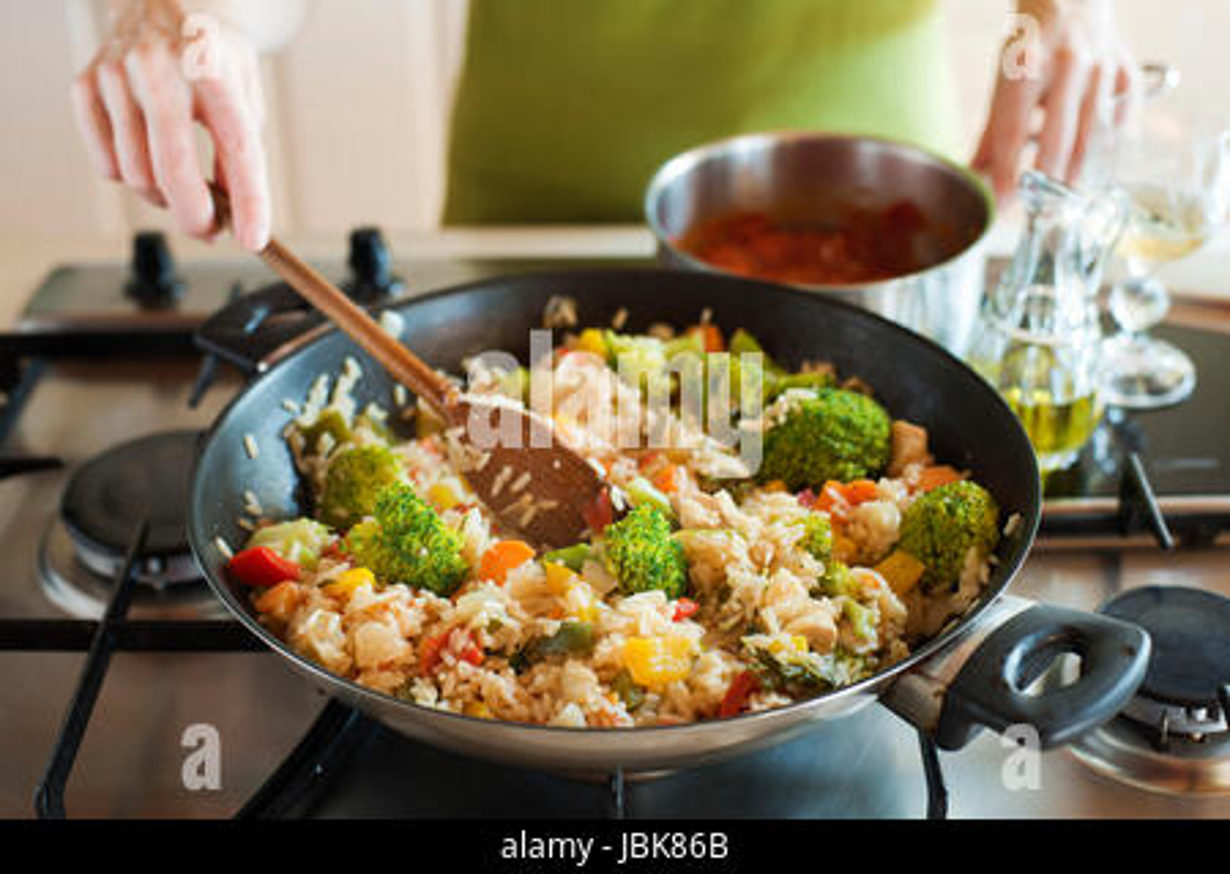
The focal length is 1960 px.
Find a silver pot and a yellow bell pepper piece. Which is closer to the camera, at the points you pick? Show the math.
Silver pot: pixel (824, 200), depth: about 90.9 cm
Yellow bell pepper piece: pixel (657, 659), depth: about 64.9 cm
Depths: 64.9 < 90.9
Closer: yellow bell pepper piece
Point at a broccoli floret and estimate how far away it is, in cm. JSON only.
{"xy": [826, 441], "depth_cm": 73.8}
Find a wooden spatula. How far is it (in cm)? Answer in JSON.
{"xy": [496, 468], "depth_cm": 74.5}
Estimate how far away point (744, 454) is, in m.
0.764
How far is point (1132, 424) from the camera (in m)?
0.825
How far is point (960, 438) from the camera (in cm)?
74.1
